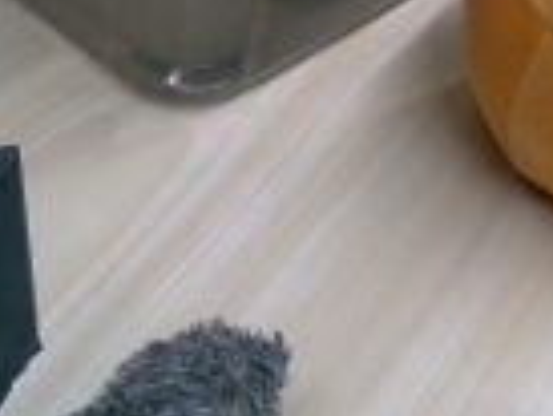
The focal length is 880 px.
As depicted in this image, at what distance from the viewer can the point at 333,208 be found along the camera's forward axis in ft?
0.79

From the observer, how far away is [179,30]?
0.785 ft

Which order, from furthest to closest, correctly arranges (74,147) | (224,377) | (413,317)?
(74,147) > (413,317) > (224,377)

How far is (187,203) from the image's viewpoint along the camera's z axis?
237 millimetres

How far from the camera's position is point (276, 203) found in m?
0.24

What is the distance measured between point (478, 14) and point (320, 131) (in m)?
0.06

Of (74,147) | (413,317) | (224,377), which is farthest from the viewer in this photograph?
(74,147)

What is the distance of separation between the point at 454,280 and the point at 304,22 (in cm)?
9.2

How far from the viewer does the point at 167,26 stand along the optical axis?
0.24 m

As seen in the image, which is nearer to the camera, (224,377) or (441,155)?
(224,377)

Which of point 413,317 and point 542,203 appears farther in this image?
point 542,203

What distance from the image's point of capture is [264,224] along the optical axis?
0.24 m

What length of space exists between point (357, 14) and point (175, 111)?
7.2 centimetres

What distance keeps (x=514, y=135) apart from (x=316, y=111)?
0.207 feet

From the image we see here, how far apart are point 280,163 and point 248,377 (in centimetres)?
8.8

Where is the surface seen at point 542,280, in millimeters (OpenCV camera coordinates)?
(71, 19, 232)

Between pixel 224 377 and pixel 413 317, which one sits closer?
pixel 224 377

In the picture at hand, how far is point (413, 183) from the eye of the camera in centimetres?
25.1

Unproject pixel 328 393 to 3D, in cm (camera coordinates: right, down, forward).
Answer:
(1.2, 4.2, 20.5)

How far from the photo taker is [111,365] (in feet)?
0.67

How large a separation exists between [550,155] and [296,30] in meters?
0.09

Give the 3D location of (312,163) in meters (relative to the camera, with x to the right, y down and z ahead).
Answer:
(0.011, -0.013, 0.253)

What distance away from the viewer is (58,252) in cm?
22.3
